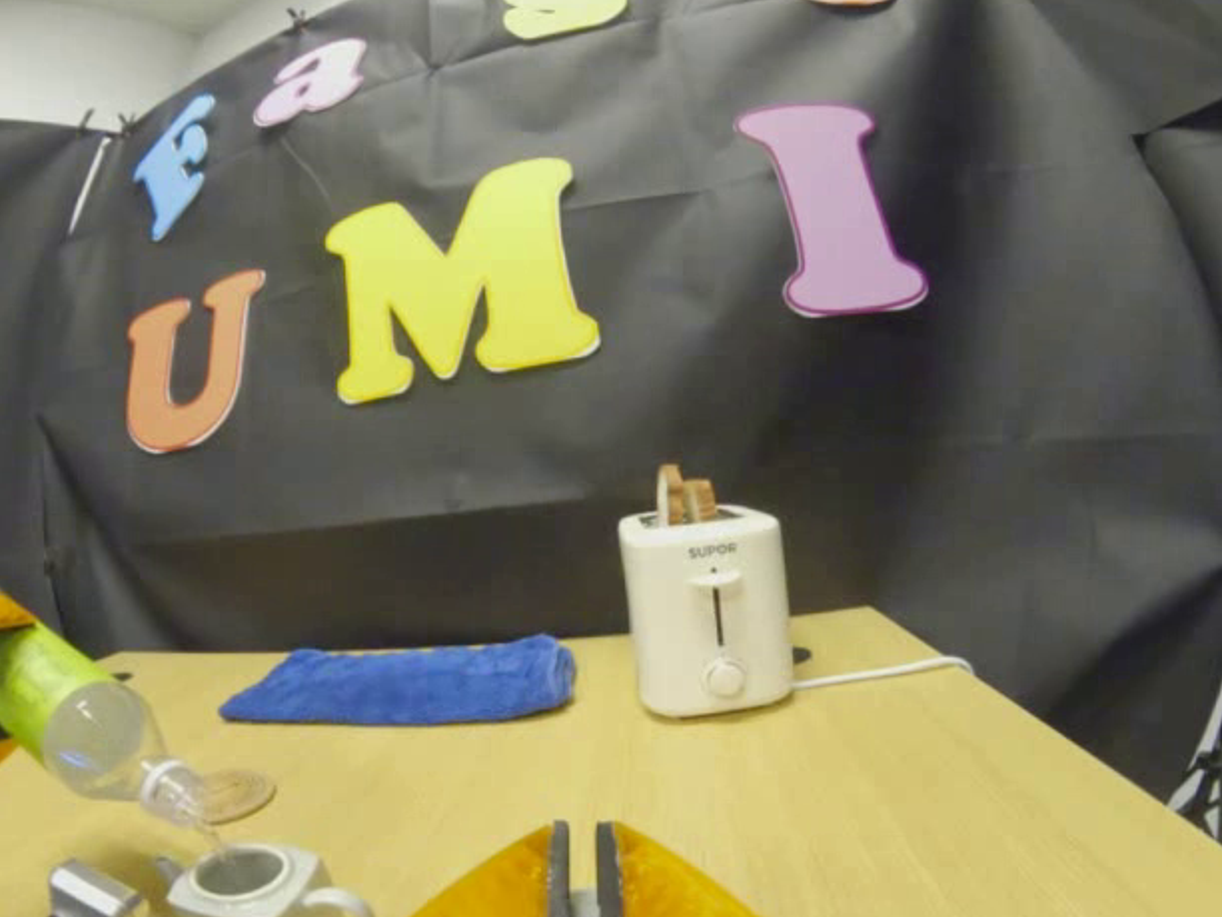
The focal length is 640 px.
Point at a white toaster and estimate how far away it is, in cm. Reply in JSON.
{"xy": [707, 588], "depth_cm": 45.3}
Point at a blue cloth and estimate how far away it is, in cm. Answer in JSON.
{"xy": [458, 684], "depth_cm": 57.3}
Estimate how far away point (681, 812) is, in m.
0.331
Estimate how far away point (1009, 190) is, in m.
0.496
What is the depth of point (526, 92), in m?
0.678
